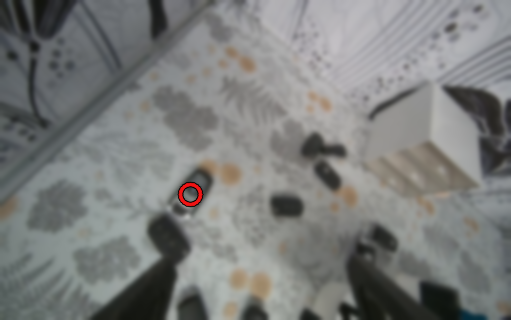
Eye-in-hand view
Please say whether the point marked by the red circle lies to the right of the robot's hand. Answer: no
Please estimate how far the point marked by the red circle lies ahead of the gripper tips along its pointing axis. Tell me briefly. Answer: Roughly 6.5 inches.
